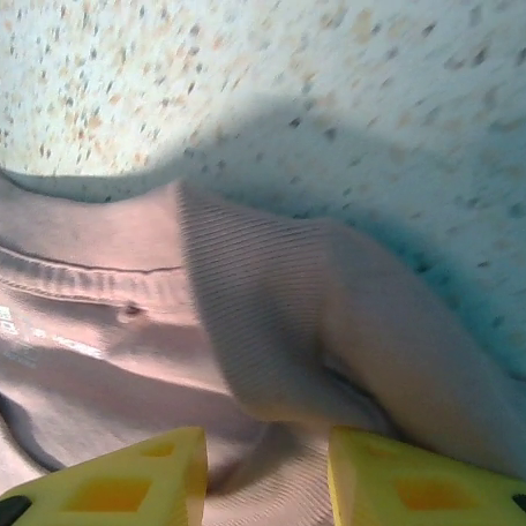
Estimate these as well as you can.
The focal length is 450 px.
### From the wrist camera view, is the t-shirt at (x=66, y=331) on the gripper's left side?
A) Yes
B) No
A

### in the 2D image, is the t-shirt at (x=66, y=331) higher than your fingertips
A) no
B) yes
B

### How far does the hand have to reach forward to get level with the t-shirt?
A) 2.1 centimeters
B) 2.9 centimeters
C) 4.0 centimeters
C

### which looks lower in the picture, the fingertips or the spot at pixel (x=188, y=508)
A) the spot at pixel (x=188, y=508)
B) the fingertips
A

